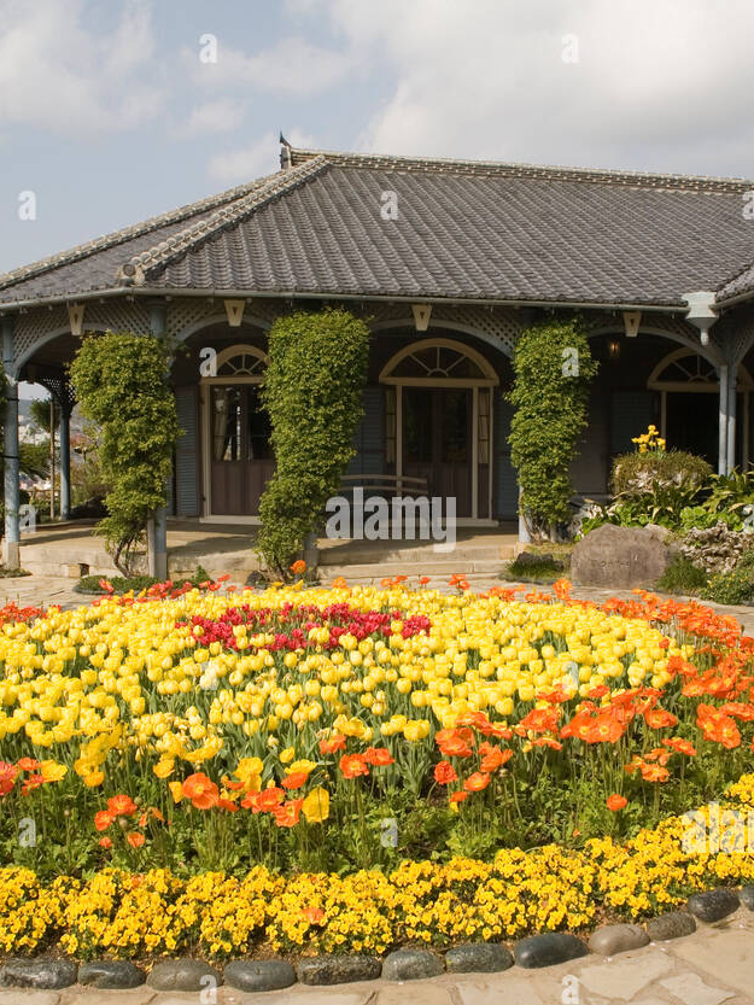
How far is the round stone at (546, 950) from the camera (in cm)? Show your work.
Edge pixels: (514, 956), (585, 942)
Real size ≈ 22.6 cm
Size in the image = sqrt((585 - 514)^2 + (956 - 942)^2) = 72 px
Focal length ≈ 1030 px
Depth = focal length * real size / size in the image = 1030 * 22.6 / 72 = 323.3 cm
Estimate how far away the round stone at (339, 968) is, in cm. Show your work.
Edge pixels: (297, 969), (381, 969)
Real size ≈ 25.2 cm
Size in the image = 381 - 297 = 84 px
Depth = focal length * real size / size in the image = 1030 * 25.2 / 84 = 309.0 cm
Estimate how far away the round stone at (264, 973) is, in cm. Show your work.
Edge pixels: (222, 977), (296, 973)
Real size ≈ 21.7 cm
Size in the image = sqrt((296 - 222)^2 + (977 - 973)^2) = 74 px
Depth = focal length * real size / size in the image = 1030 * 21.7 / 74 = 302.0 cm
